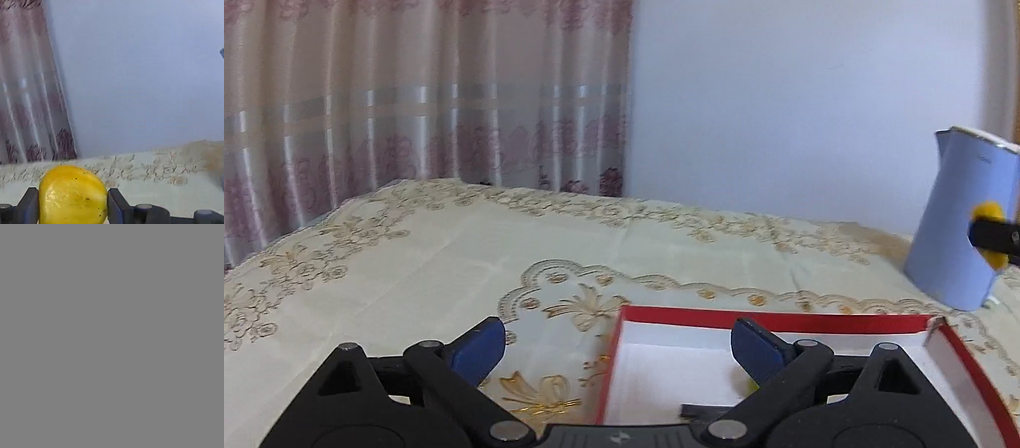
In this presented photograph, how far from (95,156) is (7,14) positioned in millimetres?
795

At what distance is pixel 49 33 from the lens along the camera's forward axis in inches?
50.67

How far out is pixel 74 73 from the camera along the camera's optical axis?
1288mm

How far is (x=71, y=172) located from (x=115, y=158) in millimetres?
468

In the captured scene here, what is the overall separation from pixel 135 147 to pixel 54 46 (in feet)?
1.992

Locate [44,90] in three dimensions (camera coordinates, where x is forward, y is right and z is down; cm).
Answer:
(132.2, -32.8, -10.7)

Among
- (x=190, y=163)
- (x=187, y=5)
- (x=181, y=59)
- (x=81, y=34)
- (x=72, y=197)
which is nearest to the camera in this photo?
(x=72, y=197)

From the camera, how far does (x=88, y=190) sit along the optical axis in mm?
125

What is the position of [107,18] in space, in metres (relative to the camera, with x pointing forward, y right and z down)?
(1.117, -0.013, -0.390)

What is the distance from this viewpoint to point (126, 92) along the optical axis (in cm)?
117.7

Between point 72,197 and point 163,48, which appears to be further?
point 163,48

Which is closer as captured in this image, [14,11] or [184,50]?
[184,50]

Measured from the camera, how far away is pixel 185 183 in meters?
0.440

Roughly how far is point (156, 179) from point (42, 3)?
1095 millimetres

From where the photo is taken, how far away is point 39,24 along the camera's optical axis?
1.266m

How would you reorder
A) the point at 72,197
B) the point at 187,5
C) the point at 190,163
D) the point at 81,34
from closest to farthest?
the point at 72,197 < the point at 190,163 < the point at 187,5 < the point at 81,34

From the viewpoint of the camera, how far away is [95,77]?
123.0 cm

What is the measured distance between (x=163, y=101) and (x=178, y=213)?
77.0 centimetres

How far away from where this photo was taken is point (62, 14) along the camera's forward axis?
121.9cm

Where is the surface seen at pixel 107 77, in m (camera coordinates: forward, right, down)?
(1.204, -0.020, -0.149)

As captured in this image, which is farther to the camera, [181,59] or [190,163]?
[181,59]

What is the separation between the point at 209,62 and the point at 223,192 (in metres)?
0.680

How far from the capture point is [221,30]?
2.979 ft
